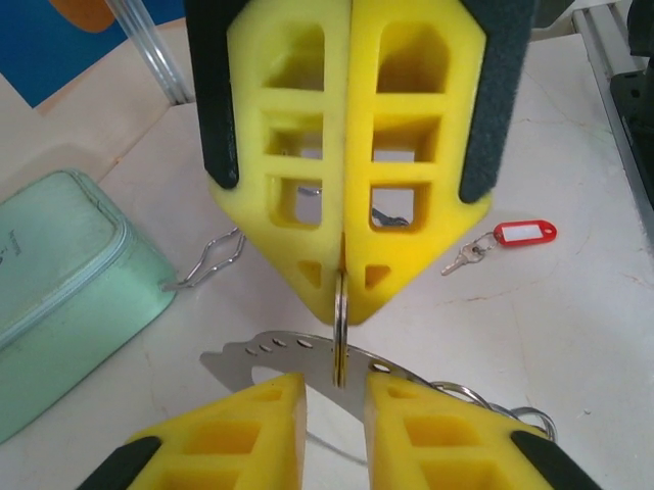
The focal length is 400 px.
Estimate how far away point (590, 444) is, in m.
0.219
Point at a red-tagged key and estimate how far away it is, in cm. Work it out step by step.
Pixel: (534, 232)
Opposite edges: (494, 236), (556, 230)
Size in pixels = sqrt((556 - 494)^2 + (236 - 230)^2) = 62 px
Physical size: about 4.8 cm
Depth = focal length * physical size / size in pixels = 400 * 4.8 / 62 = 31.0 cm
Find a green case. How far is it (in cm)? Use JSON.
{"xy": [83, 276], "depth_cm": 32.5}
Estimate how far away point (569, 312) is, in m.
0.273
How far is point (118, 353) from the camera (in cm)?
37.2
